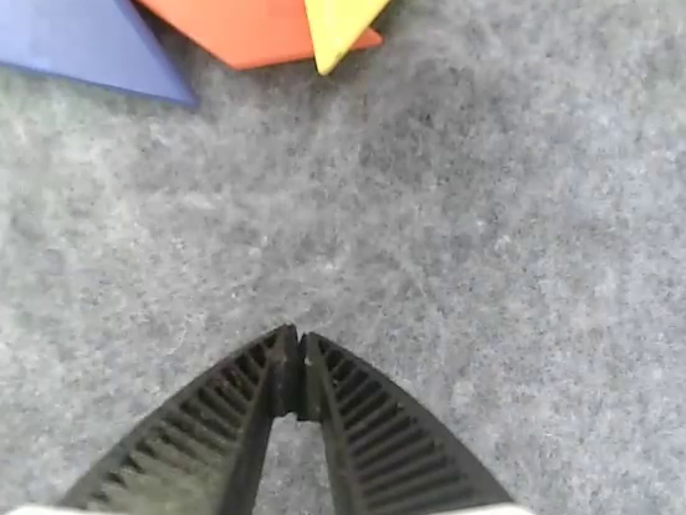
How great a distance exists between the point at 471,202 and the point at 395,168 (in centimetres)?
2.3

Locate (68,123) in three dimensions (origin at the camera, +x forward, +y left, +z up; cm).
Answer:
(12.1, 6.0, 2.9)

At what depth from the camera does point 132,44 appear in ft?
0.362

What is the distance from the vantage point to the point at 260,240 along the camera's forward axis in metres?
0.134

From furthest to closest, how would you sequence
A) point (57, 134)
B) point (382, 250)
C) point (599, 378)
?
point (599, 378) → point (382, 250) → point (57, 134)

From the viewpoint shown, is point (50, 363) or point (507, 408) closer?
point (50, 363)

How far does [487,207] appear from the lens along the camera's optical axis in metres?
0.152

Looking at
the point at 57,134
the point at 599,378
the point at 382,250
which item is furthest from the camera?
the point at 599,378

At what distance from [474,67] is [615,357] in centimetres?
9.1

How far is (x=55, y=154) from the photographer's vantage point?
0.120m

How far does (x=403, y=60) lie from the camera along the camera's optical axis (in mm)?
144

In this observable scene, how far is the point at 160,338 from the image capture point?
12.7 centimetres

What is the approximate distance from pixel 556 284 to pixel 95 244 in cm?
12.0

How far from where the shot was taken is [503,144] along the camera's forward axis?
0.154m

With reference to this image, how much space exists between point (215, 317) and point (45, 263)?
1.51 inches

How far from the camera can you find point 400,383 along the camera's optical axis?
14.5 centimetres

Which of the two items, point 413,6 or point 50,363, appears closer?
point 50,363

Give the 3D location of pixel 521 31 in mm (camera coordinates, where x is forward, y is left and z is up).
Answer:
(154, -48, 61)

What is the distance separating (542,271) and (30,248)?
0.128m

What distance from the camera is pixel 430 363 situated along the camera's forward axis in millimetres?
148

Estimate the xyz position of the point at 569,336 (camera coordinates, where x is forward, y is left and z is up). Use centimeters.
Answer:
(16.1, -6.3, -2.2)

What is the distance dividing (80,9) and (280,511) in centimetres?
11.7

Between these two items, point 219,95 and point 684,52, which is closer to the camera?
point 219,95
